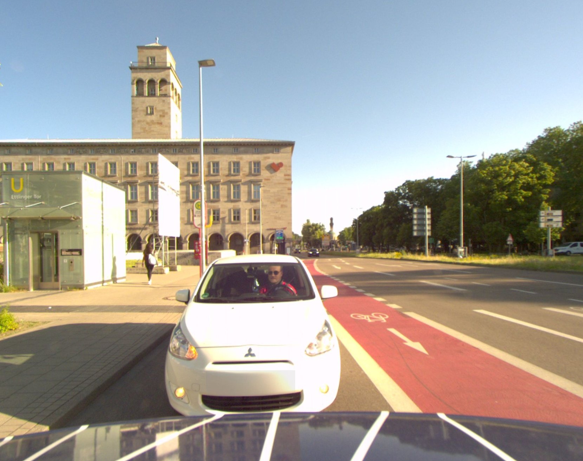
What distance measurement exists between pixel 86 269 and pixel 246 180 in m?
46.2

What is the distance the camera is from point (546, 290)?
429 inches

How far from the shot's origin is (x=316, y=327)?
121 inches

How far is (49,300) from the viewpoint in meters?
9.49

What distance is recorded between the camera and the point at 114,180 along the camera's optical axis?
179 feet

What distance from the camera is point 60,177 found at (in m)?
11.0

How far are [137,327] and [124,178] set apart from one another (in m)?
56.1

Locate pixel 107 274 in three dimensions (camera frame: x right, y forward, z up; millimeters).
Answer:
(-7492, 12543, -1786)

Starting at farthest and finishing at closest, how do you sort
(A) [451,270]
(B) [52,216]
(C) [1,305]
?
(A) [451,270]
(B) [52,216]
(C) [1,305]

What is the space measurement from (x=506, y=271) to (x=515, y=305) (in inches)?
412

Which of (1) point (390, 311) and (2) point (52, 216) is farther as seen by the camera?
(2) point (52, 216)

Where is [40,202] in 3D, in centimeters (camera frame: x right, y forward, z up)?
(-883, 1092, 96)

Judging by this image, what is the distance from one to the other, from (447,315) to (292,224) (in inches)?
1932

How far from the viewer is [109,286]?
12673 mm

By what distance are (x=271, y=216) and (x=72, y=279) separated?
45726 mm

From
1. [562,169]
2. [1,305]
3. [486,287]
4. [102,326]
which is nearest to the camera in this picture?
[102,326]

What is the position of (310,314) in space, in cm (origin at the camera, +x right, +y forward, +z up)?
(20, 344, -91)

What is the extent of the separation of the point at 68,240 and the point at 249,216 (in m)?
45.2

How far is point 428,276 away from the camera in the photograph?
52.8 ft

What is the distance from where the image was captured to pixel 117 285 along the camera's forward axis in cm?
1309

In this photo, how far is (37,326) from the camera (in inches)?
250

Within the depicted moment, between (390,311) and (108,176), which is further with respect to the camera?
(108,176)
